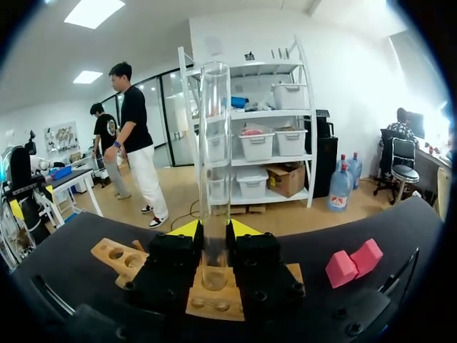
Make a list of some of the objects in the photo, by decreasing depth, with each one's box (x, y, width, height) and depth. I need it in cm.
1. white plastic storage bin: [236, 166, 32, 33], 139.7 cm
2. white metal shelving unit: [178, 36, 139, 171], 134.2 cm
3. cardboard box: [266, 162, 40, 35], 132.0 cm
4. white plastic storage bin: [238, 132, 37, 29], 122.2 cm
5. white plastic storage bin: [275, 129, 32, 27], 119.8 cm
6. blue water jug: [327, 162, 26, 50], 110.5 cm
7. white plastic storage bin: [273, 84, 38, 26], 110.0 cm
8. white plastic storage bin: [209, 174, 25, 27], 8.9 cm
9. white plastic storage bin: [207, 135, 19, 27], 8.8 cm

